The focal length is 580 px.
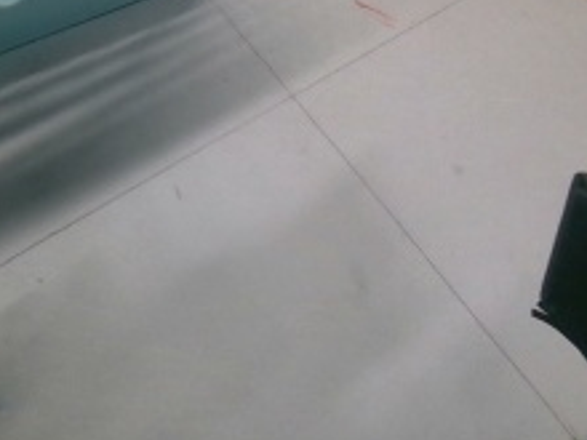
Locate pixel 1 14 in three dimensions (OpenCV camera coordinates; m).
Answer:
(-0.064, -0.045, 0.121)

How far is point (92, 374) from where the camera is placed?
11.3 cm

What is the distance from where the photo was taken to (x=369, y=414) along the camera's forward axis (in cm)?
12.8

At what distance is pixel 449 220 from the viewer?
6.09 inches

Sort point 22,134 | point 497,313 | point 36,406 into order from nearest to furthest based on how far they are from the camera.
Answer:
point 36,406, point 22,134, point 497,313

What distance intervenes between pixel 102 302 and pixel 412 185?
0.276 ft

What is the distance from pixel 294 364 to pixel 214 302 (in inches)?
0.87

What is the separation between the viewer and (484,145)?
0.168 metres

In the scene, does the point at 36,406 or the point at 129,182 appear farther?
the point at 129,182

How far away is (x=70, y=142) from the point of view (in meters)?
0.131

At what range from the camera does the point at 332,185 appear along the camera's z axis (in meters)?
0.148

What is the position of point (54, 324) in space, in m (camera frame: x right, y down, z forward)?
(-0.049, 0.022, 0.114)

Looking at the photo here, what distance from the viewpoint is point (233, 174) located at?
14.1 cm

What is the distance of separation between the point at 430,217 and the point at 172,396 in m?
0.079

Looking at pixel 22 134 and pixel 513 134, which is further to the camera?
pixel 513 134

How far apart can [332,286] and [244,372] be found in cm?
2.9

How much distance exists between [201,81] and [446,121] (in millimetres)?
69

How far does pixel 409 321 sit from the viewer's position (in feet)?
0.458

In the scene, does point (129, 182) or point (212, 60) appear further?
point (212, 60)

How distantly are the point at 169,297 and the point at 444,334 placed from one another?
0.065 m

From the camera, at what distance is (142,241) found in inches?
5.00

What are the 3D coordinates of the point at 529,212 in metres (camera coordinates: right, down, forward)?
(0.062, -0.002, 0.164)

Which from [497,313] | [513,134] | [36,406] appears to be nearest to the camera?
[36,406]
